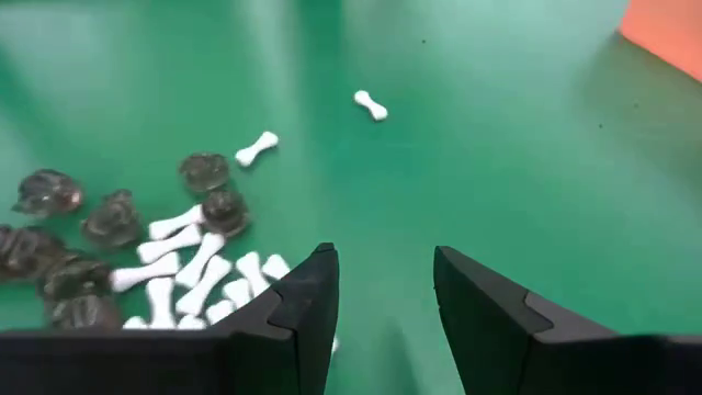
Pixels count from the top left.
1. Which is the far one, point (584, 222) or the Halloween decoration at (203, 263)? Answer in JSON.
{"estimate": "point (584, 222)"}
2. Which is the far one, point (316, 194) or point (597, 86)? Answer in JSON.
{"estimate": "point (597, 86)"}
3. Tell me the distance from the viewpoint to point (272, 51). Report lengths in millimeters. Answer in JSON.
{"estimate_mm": 259}
